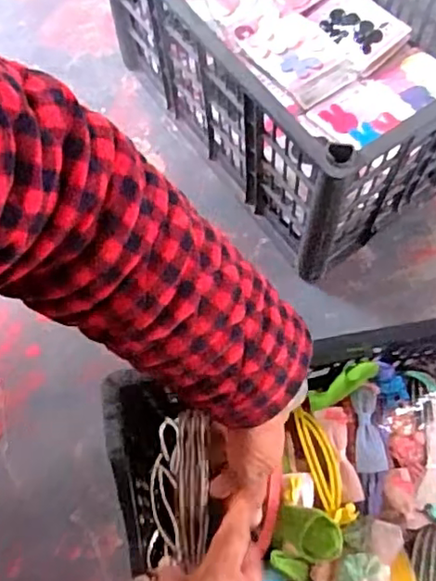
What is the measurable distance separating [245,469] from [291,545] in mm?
146

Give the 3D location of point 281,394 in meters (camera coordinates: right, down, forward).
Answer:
(0.043, 0.068, 0.414)

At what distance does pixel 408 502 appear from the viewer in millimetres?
555

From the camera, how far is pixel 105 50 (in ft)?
3.260

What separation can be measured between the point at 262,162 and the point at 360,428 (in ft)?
1.054

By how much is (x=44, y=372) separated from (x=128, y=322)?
1.448ft

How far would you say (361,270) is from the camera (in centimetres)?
79.2

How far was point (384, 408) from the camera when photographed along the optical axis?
0.577 m

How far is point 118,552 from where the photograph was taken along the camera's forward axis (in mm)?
694

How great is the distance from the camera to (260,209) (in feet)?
2.628

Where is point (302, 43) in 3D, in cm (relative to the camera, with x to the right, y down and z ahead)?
(11.2, -32.8, 77.5)

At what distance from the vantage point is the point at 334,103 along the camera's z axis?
2.519 ft

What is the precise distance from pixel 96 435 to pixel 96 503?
0.241ft

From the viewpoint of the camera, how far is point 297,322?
42.7cm

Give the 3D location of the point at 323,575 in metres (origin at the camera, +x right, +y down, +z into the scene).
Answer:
(0.088, 0.233, 0.521)

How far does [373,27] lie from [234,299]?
0.588 metres

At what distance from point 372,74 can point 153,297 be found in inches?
23.01

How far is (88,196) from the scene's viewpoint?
29.4 centimetres
